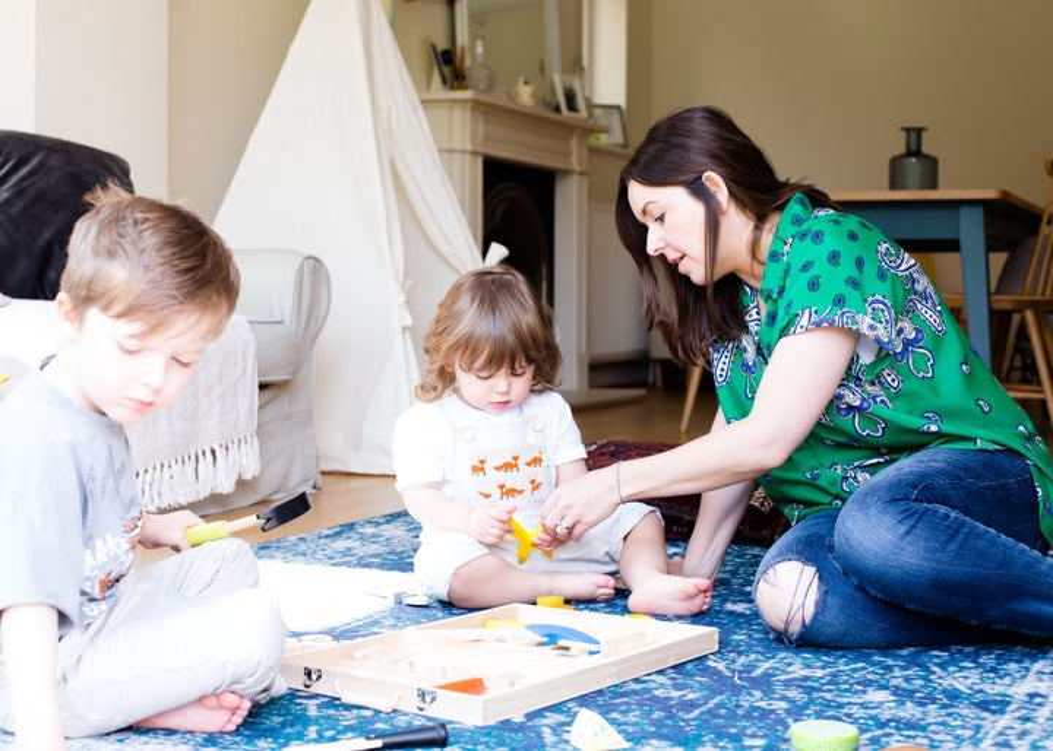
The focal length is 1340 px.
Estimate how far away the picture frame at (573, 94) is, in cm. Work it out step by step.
Edges: (553, 73), (586, 118)
True size ≈ 23.5 cm
Apparent size = √((586 - 553)² + (118 - 73)²) = 56 px
Depth = focal length · true size / apparent size = 1340 · 23.5 / 56 = 562.3 cm
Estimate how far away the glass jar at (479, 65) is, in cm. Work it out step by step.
Edges: (479, 37), (478, 91)
True size ≈ 19.1 cm
Apparent size = √((479 - 478)² + (91 - 37)²) = 54 px
Depth = focal length · true size / apparent size = 1340 · 19.1 / 54 = 474.0 cm
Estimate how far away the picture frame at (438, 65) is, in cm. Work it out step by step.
Edges: (432, 41), (444, 89)
True size ≈ 17.1 cm
Apparent size = √((444 - 432)² + (89 - 41)²) = 49 px
Depth = focal length · true size / apparent size = 1340 · 17.1 / 49 = 467.6 cm
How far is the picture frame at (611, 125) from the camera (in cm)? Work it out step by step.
Edges: (609, 104), (609, 145)
True size ≈ 19.3 cm
Apparent size = 145 - 104 = 41 px
Depth = focal length · true size / apparent size = 1340 · 19.3 / 41 = 630.8 cm
